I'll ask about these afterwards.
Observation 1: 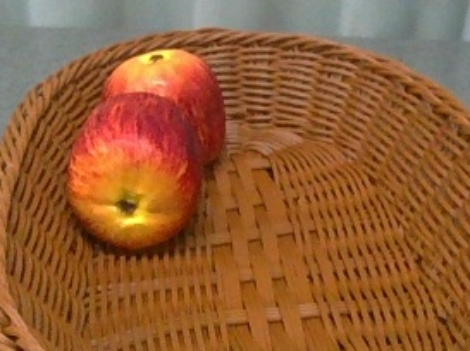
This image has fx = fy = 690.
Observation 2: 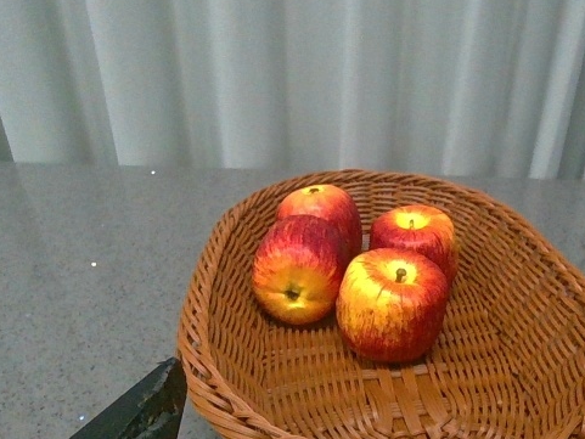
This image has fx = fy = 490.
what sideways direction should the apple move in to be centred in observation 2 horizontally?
left

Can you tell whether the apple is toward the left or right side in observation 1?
left

